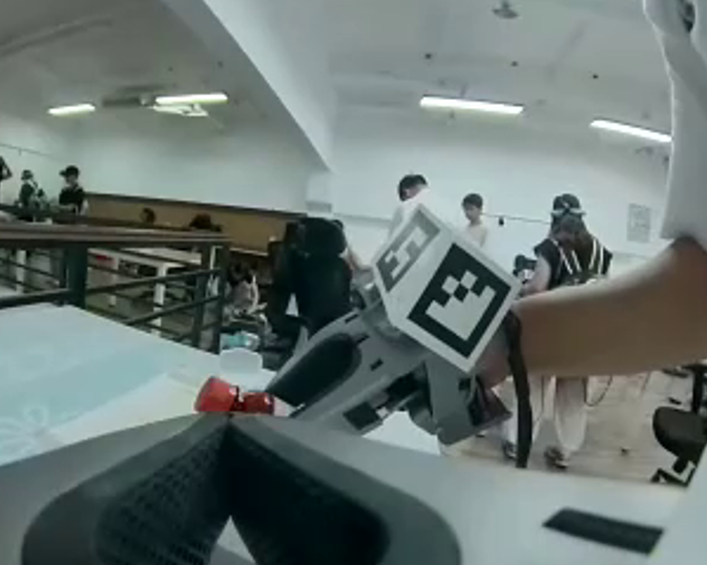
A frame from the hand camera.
Q: In this image, is the point at (223, 27) over 3 m away from the camera? (yes/no)
A: No
Q: In this image, is the point at (438, 41) over 7.5 m away from the camera? (yes/no)
A: No
Q: In this image, is the point at (388, 176) over 13 m away from the camera? (yes/no)
A: No
Q: In this image, is the point at (46, 133) over 8.4 m away from the camera? (yes/no)
A: No
Q: In this image, is the point at (398, 62) over 2.2 m away from the camera? (yes/no)
A: Yes
